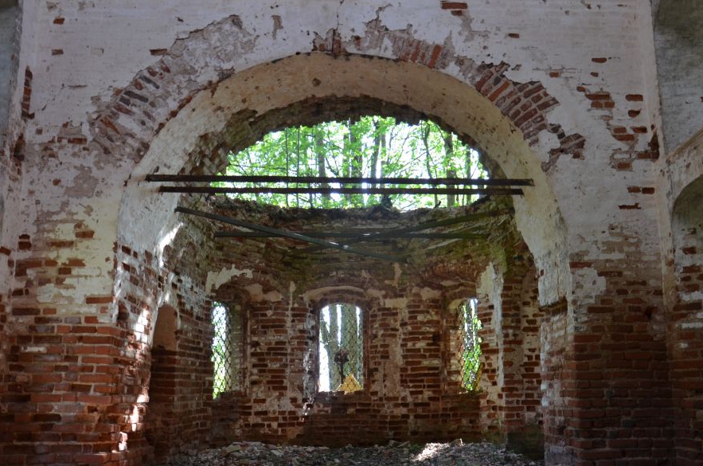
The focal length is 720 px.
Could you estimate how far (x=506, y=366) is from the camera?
10.9 meters

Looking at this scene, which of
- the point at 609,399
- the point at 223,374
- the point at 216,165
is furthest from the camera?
the point at 223,374

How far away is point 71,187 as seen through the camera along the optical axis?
7.06 meters

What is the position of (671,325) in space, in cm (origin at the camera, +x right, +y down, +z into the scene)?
(301, 87, 662)

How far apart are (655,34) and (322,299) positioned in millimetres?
7835

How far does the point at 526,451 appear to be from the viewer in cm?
1028

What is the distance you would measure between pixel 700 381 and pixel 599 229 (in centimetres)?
168

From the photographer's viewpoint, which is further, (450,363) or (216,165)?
(450,363)

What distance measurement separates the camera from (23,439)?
6526 mm

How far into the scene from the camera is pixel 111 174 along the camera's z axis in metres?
7.09

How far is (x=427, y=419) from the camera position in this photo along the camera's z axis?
40.4 feet

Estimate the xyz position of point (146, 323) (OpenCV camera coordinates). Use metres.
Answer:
(-2.21, 0.98, 7.79)

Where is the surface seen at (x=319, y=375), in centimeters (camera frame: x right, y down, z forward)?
(-58, 259, 1298)

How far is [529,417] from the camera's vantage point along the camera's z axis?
35.2ft

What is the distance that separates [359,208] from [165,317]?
4732 millimetres

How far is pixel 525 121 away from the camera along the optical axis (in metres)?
7.26

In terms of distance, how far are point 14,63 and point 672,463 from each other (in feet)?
23.8

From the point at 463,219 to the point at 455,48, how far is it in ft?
10.6

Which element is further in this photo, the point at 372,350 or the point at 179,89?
the point at 372,350

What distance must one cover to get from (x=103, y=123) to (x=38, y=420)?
289 centimetres

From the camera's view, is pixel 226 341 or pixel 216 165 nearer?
pixel 216 165

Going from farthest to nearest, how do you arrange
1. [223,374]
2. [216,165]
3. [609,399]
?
[223,374], [216,165], [609,399]

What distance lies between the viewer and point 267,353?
1255 centimetres
